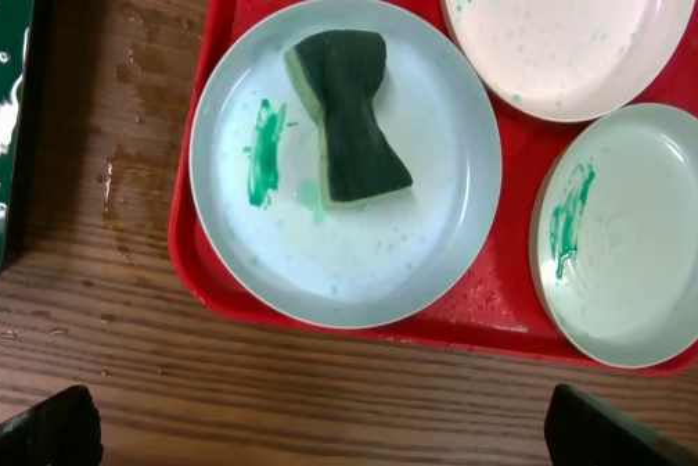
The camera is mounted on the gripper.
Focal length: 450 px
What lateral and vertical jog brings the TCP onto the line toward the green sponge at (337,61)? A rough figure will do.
right: 8 millimeters / up: 58 millimeters

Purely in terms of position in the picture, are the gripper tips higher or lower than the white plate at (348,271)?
lower

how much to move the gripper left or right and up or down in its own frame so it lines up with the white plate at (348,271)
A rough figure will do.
right: 16 millimeters / down: 59 millimeters

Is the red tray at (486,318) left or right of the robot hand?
right

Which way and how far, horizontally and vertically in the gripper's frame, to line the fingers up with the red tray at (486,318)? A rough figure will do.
right: 112 millimeters / down: 104 millimeters

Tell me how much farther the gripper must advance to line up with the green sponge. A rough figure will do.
178 millimeters

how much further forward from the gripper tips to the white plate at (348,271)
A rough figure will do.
170 millimeters

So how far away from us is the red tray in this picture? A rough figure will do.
307 millimeters

